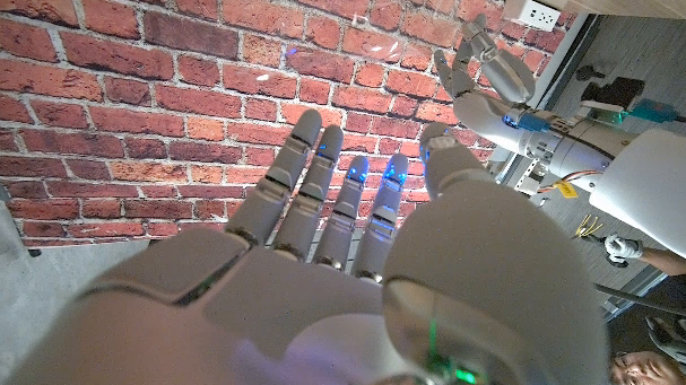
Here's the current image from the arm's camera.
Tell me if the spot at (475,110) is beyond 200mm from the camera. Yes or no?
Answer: Yes
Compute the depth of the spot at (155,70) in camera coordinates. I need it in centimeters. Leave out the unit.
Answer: 60.5
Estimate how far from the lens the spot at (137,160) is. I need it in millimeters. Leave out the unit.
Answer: 701
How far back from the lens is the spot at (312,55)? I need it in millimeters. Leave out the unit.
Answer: 674
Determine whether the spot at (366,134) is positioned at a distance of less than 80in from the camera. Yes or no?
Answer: Yes
